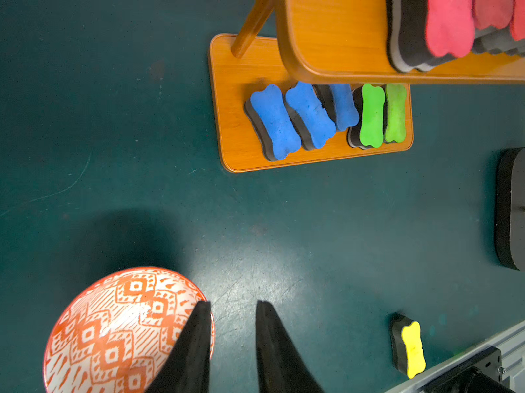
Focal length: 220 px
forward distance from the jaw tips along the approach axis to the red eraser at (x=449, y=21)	7.0 cm
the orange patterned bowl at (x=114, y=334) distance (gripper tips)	16.0 cm
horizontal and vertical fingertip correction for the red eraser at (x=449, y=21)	10.6 cm to the right and 10.9 cm up
